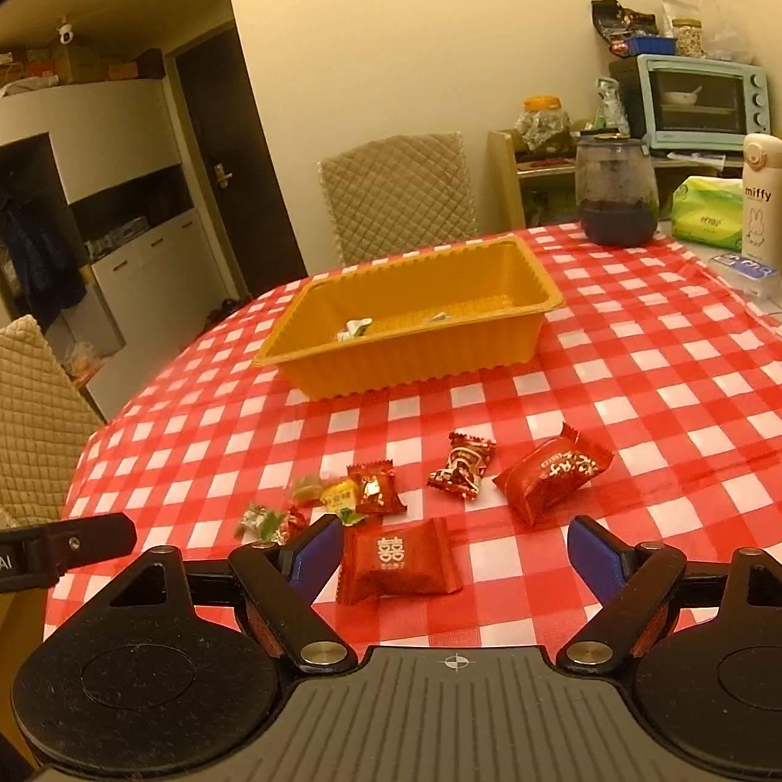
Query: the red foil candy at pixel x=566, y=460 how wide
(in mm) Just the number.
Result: 35
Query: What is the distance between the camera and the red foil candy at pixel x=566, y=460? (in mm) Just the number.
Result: 258
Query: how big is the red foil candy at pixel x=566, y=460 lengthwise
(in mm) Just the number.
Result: 63
